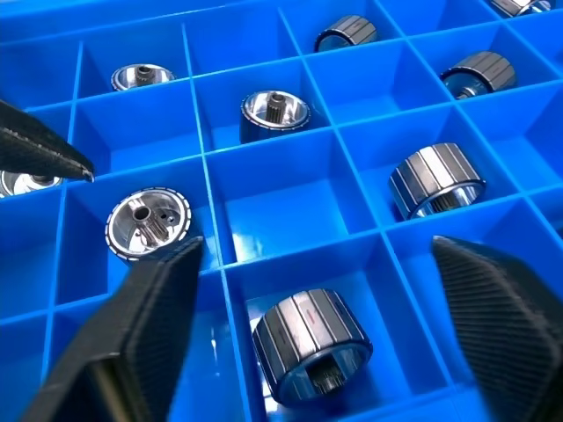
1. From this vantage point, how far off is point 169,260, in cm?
7.8 cm.
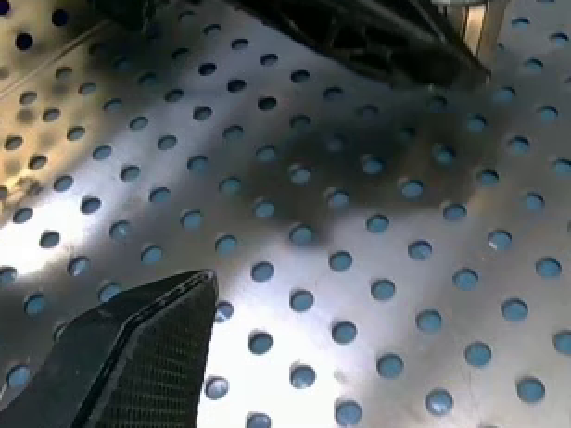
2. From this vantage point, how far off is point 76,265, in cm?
21.9 cm.
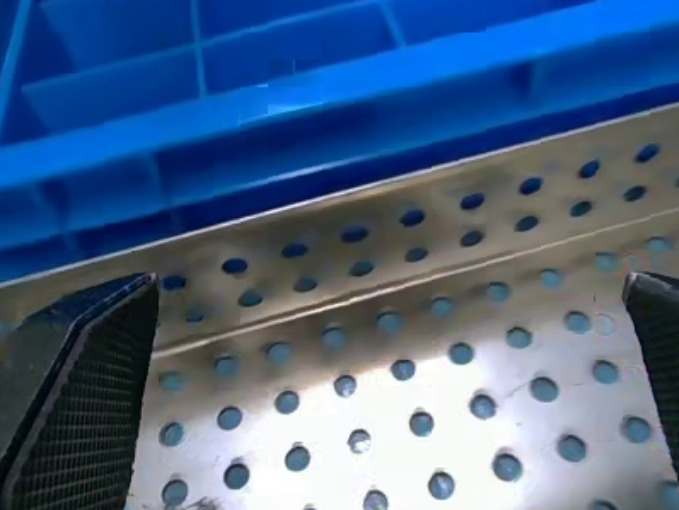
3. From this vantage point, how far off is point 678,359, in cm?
9.1 cm.
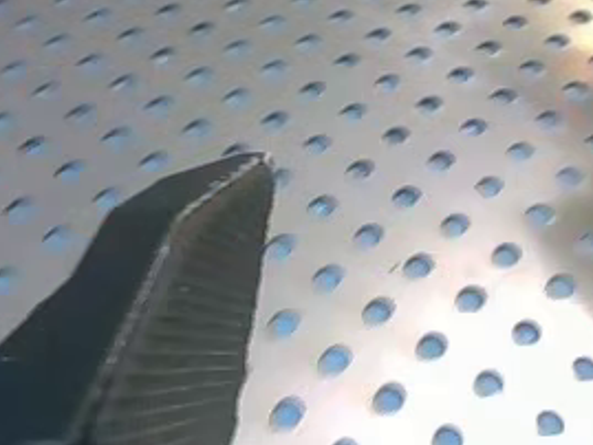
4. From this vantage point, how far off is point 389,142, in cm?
24.3 cm.
